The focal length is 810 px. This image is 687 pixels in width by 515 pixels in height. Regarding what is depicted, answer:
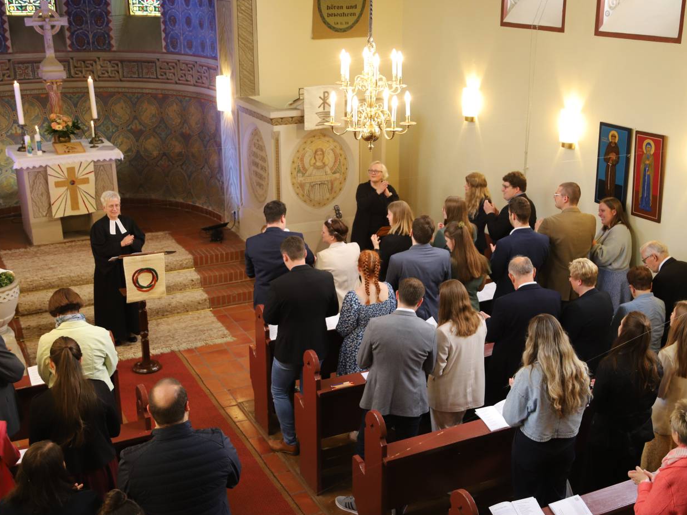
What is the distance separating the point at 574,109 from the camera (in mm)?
8021

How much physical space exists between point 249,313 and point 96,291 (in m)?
1.82

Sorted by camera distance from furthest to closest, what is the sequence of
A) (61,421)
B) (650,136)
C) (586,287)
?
(650,136) > (586,287) > (61,421)

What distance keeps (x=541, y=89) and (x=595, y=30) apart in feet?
3.07

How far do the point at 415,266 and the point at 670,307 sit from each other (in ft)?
6.70

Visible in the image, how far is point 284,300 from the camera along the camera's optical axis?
19.2 ft

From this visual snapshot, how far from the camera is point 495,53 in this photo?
357 inches

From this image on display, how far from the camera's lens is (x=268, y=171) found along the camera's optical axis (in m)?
9.91

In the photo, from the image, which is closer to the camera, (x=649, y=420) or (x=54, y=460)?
(x=54, y=460)

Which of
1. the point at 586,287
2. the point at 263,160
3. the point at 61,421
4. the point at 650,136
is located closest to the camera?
the point at 61,421

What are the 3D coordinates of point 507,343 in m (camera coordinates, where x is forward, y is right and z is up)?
(5.66, 1.15, -0.60)

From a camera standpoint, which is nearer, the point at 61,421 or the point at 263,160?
the point at 61,421

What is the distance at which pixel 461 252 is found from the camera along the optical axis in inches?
256

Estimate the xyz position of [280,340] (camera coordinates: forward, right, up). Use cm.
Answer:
(608, -47, -62)

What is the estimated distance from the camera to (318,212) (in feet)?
33.6

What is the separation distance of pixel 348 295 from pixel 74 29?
309 inches

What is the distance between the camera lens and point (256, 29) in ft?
32.9

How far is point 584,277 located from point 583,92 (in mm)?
2977

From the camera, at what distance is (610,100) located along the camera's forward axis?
25.0 feet

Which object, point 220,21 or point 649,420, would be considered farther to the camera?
point 220,21

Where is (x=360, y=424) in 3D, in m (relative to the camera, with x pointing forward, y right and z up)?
(5.87, 0.13, -1.21)

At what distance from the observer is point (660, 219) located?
7136 mm

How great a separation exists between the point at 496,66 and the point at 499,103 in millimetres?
412
